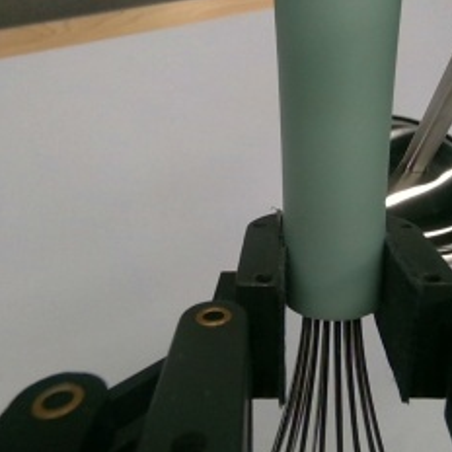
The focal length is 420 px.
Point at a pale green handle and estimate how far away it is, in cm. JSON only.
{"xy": [338, 26], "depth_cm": 7.3}
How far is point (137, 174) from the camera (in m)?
0.299
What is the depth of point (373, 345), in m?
0.249
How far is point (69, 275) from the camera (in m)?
0.249
